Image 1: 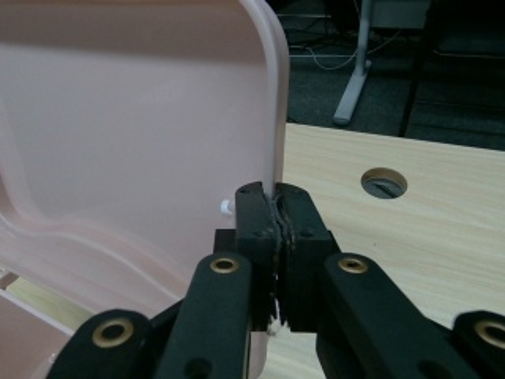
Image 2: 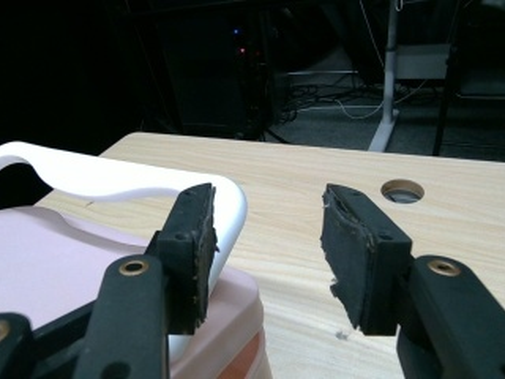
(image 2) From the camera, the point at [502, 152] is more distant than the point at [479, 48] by 40.8 cm.
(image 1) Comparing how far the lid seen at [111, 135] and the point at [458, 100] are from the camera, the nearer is the lid seen at [111, 135].
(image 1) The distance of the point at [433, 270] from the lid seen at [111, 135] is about 29.4 cm.
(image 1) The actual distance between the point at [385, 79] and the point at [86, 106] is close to 167.7 cm.
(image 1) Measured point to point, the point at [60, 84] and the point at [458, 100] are 162.6 cm apart.
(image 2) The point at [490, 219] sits 37.8 cm from the camera.
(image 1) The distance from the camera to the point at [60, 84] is 17.3 cm.
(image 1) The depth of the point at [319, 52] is 185.9 cm.
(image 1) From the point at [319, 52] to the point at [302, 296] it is 196.7 cm.
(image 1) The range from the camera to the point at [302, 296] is 7.9 cm.
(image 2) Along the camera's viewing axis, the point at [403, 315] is 7.2 cm out.
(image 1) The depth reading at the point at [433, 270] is 31.6 cm.
